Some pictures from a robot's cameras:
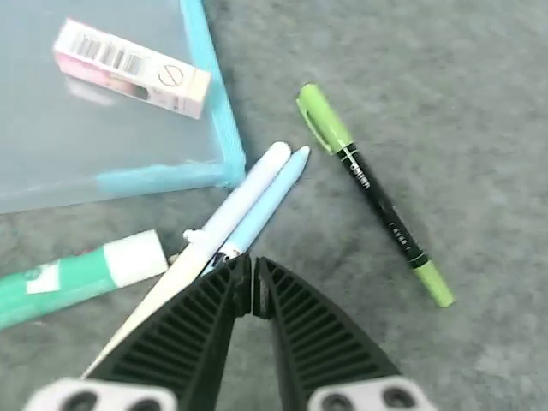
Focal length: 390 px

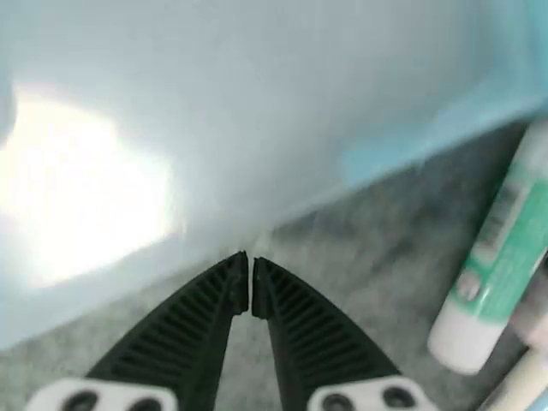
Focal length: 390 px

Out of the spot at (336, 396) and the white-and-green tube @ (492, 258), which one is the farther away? the white-and-green tube @ (492, 258)
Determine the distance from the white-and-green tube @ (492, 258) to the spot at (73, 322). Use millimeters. 154 millimeters
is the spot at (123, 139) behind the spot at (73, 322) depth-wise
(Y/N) N
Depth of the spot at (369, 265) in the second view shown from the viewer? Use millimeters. 142 millimeters
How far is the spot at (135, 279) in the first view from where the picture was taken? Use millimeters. 165 millimeters
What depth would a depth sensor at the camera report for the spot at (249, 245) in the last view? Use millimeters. 140 millimeters
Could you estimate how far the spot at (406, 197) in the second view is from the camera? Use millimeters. 133 millimeters
